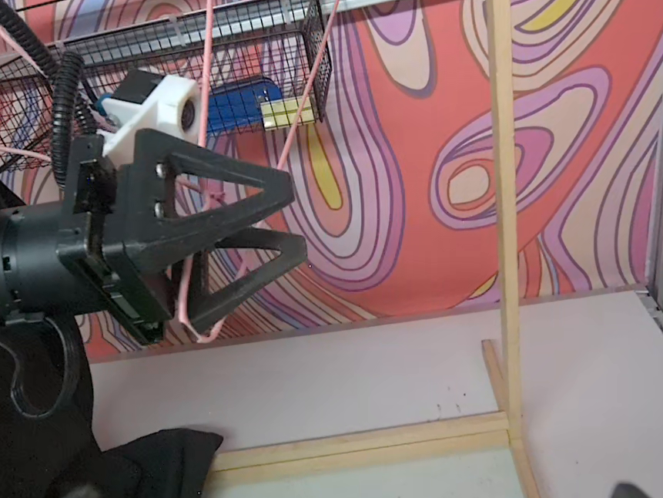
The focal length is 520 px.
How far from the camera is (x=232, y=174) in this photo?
266mm

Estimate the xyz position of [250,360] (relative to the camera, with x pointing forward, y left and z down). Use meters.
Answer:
(0.818, 0.123, 0.158)

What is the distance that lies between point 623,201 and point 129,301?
2.244 ft

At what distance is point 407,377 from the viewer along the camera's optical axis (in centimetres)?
71.8

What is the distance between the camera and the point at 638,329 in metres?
0.68

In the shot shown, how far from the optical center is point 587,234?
2.423ft

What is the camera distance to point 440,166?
715 mm

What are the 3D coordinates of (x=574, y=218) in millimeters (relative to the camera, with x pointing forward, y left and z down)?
(729, -352, -43)

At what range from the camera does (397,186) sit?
0.74 meters

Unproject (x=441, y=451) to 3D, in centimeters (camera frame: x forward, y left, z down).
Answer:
(61.2, -13.0, 21.9)

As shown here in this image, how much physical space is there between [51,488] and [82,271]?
14.56 inches

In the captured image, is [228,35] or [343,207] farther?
[343,207]

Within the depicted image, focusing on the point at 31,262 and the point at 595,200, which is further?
the point at 595,200

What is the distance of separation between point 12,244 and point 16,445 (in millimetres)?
303

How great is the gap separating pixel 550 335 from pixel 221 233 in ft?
1.96

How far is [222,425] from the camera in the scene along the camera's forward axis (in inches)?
28.51

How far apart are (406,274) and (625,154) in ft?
1.13

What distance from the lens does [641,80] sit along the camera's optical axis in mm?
623

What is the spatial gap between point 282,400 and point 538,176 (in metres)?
0.46

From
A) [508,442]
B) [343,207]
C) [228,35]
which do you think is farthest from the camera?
[343,207]

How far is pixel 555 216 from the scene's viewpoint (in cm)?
73.1

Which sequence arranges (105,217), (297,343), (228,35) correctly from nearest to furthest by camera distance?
(105,217) < (228,35) < (297,343)
